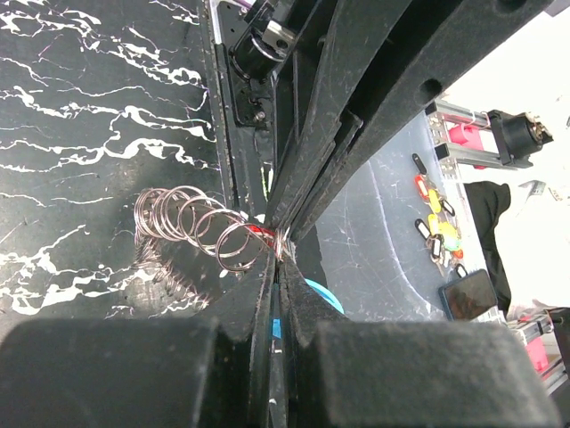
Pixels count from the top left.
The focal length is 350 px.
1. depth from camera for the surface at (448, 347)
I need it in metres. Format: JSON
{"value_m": 0.032}
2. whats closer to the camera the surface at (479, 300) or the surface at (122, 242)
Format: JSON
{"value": "surface at (122, 242)"}
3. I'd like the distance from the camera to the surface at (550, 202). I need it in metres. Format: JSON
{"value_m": 0.908}
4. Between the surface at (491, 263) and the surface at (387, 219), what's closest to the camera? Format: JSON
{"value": "surface at (387, 219)"}
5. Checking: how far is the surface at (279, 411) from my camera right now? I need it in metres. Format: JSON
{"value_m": 0.404}
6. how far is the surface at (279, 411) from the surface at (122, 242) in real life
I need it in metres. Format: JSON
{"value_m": 0.261}
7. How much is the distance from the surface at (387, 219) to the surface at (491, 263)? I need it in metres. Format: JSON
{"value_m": 0.427}
